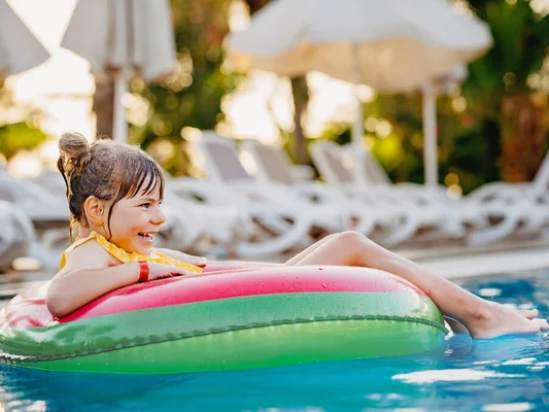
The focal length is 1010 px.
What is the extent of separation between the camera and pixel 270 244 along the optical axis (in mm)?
9680

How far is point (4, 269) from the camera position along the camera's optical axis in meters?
8.40

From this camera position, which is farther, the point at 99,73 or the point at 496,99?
the point at 496,99

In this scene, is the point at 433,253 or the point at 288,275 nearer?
the point at 288,275

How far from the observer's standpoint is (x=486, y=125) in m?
21.4

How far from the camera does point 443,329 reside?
4.08 m

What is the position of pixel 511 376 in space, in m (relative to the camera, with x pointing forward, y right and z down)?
(3.45, 0.81, 0.58)

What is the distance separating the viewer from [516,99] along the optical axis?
19910 mm

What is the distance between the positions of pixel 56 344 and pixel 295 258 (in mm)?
1176

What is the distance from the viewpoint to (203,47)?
21.0 meters

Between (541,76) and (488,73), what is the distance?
4.44 ft

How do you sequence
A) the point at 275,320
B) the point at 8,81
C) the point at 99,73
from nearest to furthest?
the point at 275,320
the point at 99,73
the point at 8,81

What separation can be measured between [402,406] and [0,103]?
61.8ft

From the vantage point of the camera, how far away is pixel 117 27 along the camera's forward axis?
9.68 metres

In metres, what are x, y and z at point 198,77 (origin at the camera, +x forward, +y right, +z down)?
(20.58, -1.55, -2.60)

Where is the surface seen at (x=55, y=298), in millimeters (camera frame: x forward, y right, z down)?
(3609, -780, 328)

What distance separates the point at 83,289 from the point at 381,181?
9.97m

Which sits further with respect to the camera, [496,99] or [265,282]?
[496,99]

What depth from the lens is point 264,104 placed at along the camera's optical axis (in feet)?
85.8

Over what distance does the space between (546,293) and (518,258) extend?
298 centimetres

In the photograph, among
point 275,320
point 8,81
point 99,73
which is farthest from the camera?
point 8,81

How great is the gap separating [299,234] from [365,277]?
5849mm

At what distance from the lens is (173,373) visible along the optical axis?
3642 mm
